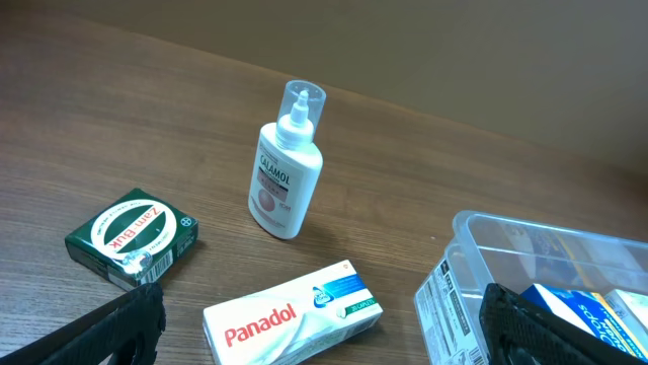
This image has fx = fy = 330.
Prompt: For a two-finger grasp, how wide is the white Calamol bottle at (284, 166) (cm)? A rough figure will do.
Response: 6 centimeters or so.

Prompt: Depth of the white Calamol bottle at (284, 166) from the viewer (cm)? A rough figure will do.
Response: The camera is 25 centimeters from the white Calamol bottle at (284, 166).

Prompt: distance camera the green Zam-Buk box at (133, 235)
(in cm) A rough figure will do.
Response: Roughly 24 centimeters from the viewpoint.

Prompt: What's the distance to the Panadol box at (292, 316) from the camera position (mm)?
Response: It's about 219 millimeters away.

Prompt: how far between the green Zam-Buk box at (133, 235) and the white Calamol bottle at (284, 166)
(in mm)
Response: 120 millimeters

